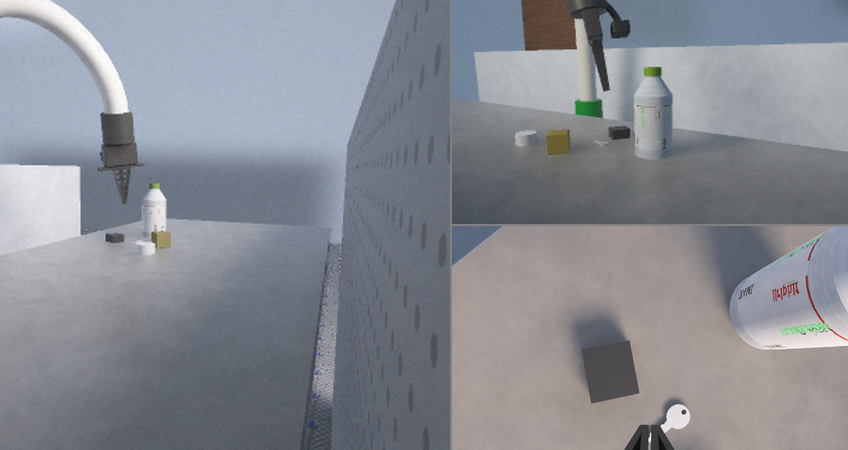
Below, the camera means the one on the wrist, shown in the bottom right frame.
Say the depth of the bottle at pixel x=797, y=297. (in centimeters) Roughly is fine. 14 cm
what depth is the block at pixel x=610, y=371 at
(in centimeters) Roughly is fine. 18 cm
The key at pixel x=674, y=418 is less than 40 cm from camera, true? yes
